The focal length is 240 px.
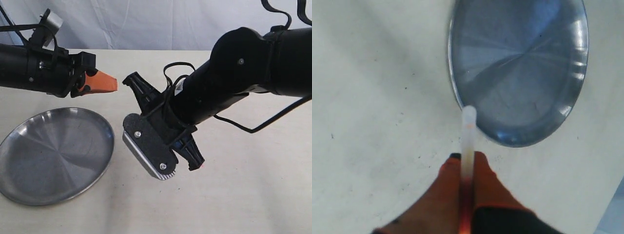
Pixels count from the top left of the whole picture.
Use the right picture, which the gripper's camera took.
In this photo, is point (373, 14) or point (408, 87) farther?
point (408, 87)

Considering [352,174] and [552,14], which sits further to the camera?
[552,14]

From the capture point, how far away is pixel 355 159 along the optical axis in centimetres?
22.7

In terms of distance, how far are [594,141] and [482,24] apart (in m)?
0.368

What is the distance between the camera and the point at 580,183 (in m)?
0.489

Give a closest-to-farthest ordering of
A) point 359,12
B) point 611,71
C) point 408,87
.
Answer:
point 359,12
point 408,87
point 611,71

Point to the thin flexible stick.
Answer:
[468,141]

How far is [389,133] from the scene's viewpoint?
0.244 meters

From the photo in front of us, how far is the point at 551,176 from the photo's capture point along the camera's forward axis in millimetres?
425

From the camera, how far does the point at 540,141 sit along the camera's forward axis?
396 millimetres

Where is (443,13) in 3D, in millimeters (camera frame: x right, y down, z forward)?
(-26, -102, 262)

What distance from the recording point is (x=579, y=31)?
0.399 meters

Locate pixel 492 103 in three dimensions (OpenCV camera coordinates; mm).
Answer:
(34, -5, 320)

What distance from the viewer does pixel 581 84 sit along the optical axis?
0.415 metres

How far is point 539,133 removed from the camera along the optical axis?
0.369 metres

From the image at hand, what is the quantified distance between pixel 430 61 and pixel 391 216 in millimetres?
170

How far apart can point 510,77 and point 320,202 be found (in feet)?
0.835

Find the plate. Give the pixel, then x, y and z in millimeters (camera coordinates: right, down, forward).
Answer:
(521,63), at (76, -61, 338)

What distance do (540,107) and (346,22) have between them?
0.284 meters
